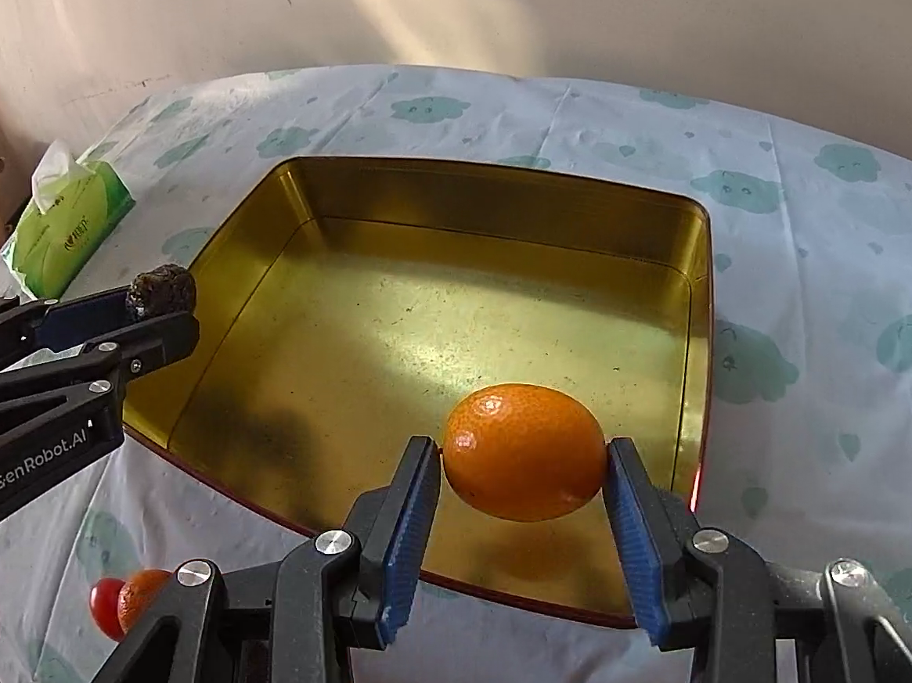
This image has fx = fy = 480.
Input: If the orange mandarin near <524, 450> were nudged slightly to the right in the image, would the gap between it and the dark fruit near <164, 288> in the photo shrink?
Output: no
Input: If paint floods the photo upward from the bottom, does the dark fruit near <164, 288> stay clear of it longer than the orange mandarin near <524, 450>?
Output: yes
Input: After turning the picture upside down, would the dark fruit near <164, 288> end up nearer the bottom edge than the orange mandarin near <524, 450>?
Output: yes
Input: If the true camera distance of the orange mandarin near <524, 450> were mistakenly recorded as the distance of the dark fruit near <164, 288>, would the recorded value for the dark fruit near <164, 288> be too low or too high?
Output: too low
Input: For someone standing across from the camera and looking straight back at it, is the dark fruit near <164, 288> to the left or right of the orange mandarin near <524, 450>?
Output: right
Input: Sorting objects by depth in ascending order, with depth measured from the camera, which comes last, the orange mandarin near <524, 450> or the dark fruit near <164, 288>?
Output: the dark fruit
